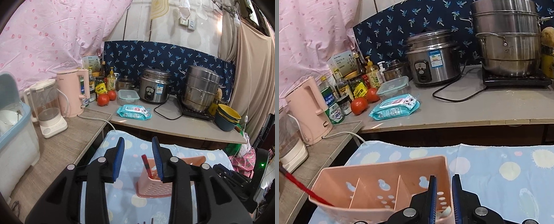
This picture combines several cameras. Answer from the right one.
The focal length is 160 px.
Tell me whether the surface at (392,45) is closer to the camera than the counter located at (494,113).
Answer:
no
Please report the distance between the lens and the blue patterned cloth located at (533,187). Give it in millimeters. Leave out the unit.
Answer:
214
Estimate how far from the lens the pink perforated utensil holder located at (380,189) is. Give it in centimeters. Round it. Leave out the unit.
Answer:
21
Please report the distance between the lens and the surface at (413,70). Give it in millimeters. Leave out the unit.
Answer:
759
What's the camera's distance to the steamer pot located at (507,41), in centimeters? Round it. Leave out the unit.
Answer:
46
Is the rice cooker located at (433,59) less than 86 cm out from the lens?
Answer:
yes
